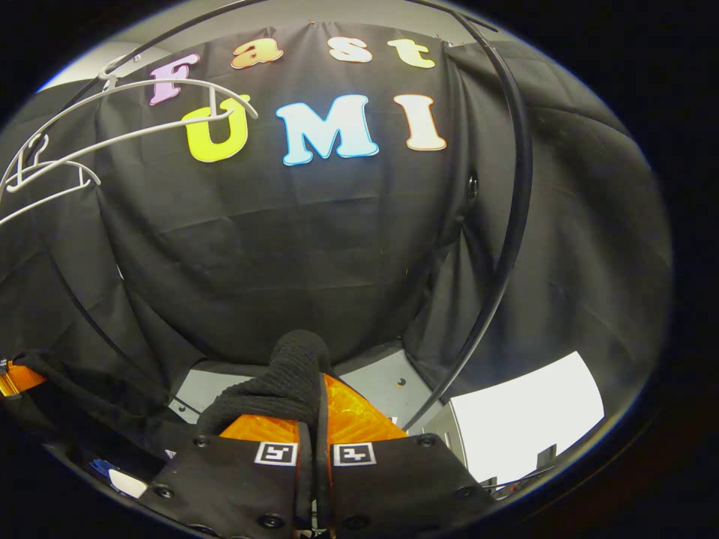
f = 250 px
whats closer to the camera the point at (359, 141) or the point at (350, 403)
point at (350, 403)
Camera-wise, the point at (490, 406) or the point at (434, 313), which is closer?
point at (490, 406)
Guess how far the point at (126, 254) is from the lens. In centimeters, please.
68.6
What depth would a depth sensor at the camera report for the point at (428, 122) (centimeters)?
72.6
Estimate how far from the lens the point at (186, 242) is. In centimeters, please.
76.1
